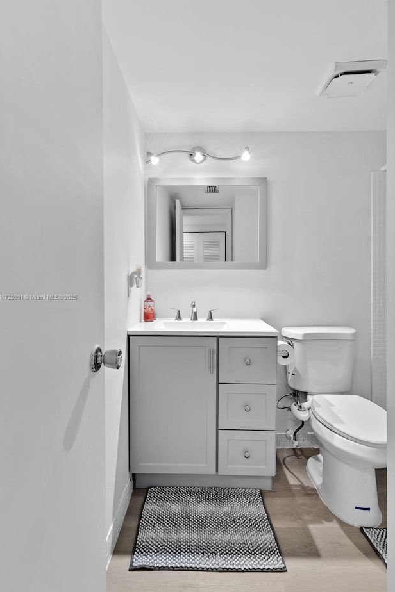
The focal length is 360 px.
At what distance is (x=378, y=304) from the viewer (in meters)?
2.55

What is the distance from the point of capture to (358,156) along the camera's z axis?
2.53 m

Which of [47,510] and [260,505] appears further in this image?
[260,505]

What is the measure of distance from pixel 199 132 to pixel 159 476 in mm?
2261

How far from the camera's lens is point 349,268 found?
8.38 ft

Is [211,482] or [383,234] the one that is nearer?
[211,482]

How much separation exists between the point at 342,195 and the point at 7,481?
261 cm

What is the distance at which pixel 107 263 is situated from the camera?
5.01 feet

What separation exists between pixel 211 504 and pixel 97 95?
6.26 feet

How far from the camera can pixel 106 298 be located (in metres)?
1.50

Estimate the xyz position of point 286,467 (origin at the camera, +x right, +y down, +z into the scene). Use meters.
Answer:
(0.58, 1.10, 2.29)

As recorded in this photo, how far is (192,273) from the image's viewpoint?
2.59 meters

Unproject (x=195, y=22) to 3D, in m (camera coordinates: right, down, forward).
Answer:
(-0.01, -1.11, 1.46)

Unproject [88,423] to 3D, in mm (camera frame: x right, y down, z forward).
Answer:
(-247, 290, 810)

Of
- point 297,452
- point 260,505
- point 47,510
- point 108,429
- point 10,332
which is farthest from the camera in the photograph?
point 297,452

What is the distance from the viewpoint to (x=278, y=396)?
8.42 feet

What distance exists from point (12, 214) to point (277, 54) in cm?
166

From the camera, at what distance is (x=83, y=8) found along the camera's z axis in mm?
768

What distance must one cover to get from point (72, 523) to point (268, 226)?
2221mm

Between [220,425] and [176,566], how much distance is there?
0.69 metres

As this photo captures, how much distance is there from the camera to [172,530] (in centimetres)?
168

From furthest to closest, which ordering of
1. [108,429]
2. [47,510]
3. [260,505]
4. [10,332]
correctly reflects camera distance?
1. [260,505]
2. [108,429]
3. [47,510]
4. [10,332]
